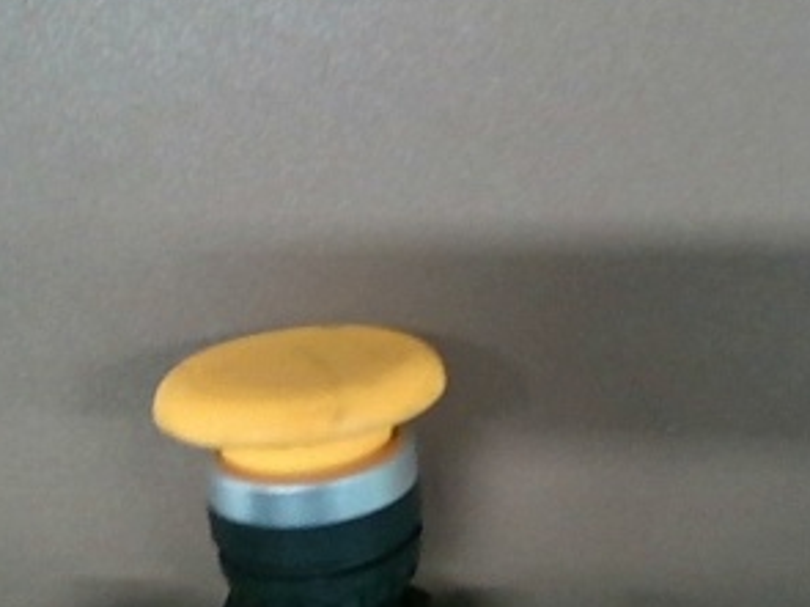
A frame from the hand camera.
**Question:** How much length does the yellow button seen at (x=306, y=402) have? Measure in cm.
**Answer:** 3.7 centimetres.

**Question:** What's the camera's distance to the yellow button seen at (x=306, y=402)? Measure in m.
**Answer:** 0.134 metres.

